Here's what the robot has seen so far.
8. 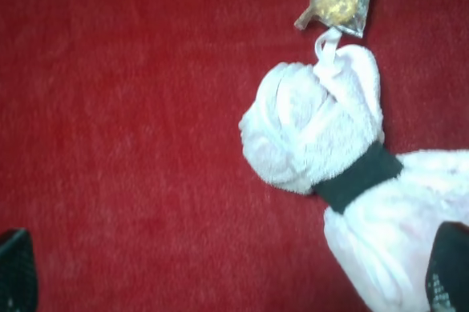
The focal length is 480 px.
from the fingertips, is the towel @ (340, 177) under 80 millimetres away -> nope
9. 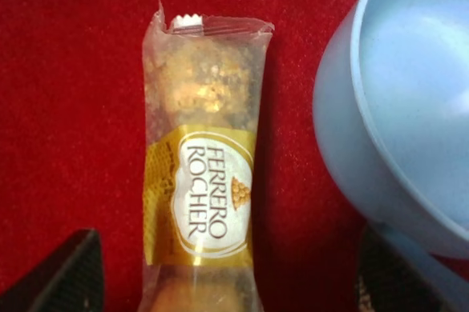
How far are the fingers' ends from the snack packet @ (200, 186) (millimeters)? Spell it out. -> twenty-eight millimetres
